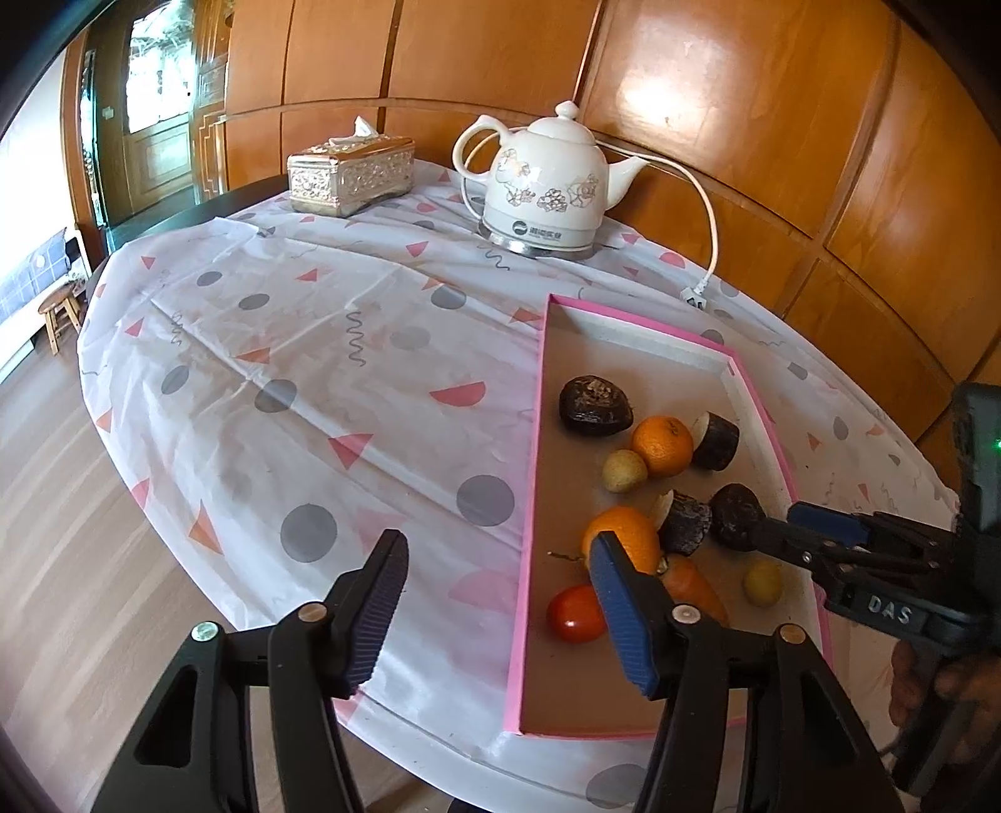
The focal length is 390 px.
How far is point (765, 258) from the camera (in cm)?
39.4
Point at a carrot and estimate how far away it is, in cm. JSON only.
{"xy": [682, 580], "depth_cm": 16.5}
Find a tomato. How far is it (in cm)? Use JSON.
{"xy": [575, 616], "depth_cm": 14.2}
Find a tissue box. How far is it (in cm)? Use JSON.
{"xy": [338, 176], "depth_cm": 38.2}
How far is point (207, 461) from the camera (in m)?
0.182
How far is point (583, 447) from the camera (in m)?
0.232
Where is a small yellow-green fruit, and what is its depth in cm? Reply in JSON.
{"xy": [624, 469], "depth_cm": 20.2}
